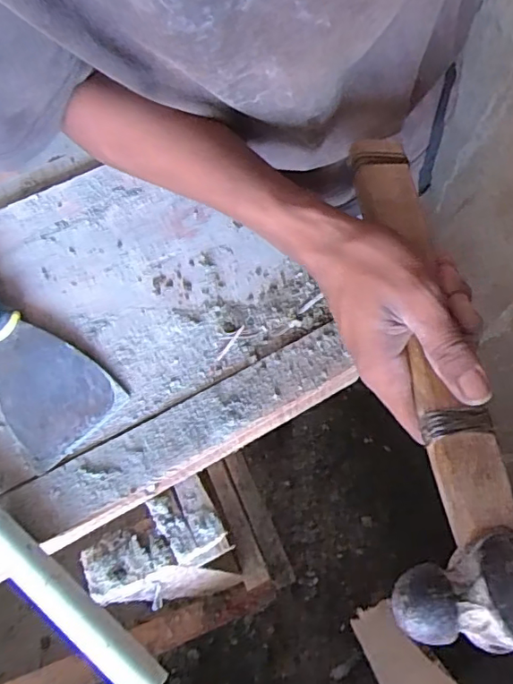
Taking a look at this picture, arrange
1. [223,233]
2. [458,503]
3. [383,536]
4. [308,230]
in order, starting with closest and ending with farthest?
[458,503] < [308,230] < [223,233] < [383,536]

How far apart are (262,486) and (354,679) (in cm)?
41.9

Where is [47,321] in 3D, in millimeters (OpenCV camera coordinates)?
(-149, -17, 390)

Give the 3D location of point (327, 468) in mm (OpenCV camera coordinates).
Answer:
(175, 300, 1338)

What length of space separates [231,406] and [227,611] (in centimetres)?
52.9

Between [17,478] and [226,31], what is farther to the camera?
[17,478]

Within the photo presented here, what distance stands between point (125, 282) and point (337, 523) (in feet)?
3.398

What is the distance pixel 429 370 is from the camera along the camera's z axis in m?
0.277

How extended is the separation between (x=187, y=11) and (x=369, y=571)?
1.221m

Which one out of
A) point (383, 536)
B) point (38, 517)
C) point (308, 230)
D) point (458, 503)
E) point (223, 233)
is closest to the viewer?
point (458, 503)

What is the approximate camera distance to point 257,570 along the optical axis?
758 millimetres

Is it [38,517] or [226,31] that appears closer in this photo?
[226,31]

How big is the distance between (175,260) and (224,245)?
0.128 ft

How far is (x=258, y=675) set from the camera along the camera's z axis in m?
1.202

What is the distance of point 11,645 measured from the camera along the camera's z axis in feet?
3.956

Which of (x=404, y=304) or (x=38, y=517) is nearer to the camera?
(x=404, y=304)

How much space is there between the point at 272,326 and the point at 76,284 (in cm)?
15.0

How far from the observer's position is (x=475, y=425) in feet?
0.869

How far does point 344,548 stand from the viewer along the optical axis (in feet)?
4.141

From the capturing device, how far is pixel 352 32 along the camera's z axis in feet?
0.941

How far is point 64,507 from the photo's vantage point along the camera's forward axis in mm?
356

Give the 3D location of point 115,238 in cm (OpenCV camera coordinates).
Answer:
(-10.9, -8.2, 41.0)

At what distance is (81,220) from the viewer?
1.363ft
